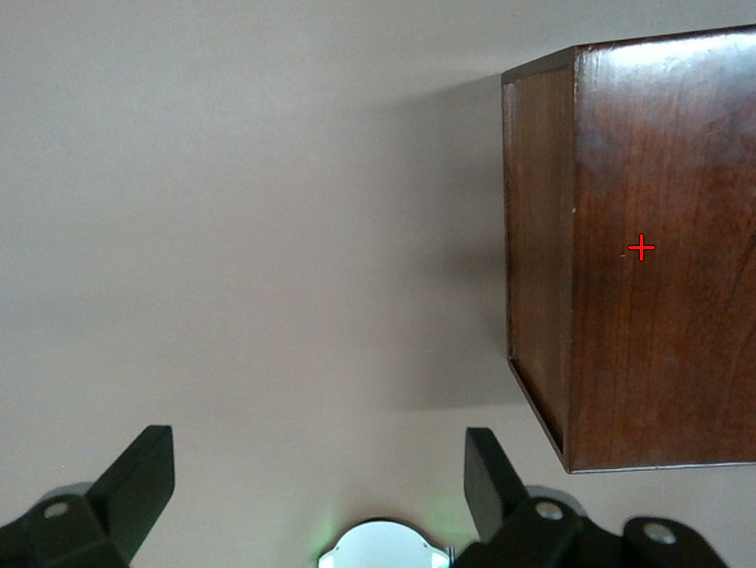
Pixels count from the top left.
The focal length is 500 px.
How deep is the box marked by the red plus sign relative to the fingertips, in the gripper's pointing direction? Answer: Around 8.3 inches.
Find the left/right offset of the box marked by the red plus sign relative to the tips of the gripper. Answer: 9.0 inches to the right.
